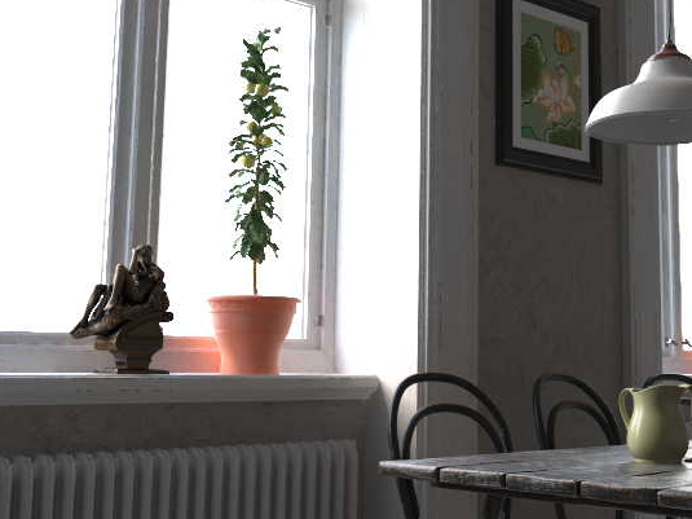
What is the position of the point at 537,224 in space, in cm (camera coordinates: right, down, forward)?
(60, -11, 358)

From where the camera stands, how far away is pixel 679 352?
184 inches

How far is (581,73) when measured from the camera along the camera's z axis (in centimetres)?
376

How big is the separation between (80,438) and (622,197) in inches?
78.8

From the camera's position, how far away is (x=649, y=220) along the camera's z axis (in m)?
3.93

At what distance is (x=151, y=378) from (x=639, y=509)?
1259 millimetres

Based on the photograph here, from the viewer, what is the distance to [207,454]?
9.62 ft

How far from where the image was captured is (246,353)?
309cm

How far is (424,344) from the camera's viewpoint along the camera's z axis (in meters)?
3.22

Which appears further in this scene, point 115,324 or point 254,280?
point 254,280

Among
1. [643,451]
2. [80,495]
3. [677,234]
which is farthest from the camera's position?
[677,234]

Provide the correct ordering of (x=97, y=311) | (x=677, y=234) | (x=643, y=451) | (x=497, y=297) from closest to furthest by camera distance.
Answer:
1. (x=643, y=451)
2. (x=97, y=311)
3. (x=497, y=297)
4. (x=677, y=234)

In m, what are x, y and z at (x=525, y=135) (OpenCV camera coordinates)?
(0.57, -0.39, 3.56)

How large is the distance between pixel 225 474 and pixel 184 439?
14 centimetres

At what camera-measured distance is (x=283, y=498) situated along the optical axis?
3.03 m

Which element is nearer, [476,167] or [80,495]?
[80,495]

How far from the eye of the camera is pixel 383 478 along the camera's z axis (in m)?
3.29

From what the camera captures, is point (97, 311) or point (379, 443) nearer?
point (97, 311)

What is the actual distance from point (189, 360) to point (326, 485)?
501 mm

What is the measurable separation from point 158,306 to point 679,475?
136cm

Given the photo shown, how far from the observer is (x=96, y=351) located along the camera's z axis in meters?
3.00

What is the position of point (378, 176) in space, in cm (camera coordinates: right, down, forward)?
(10, -25, 340)

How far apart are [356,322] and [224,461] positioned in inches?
25.9
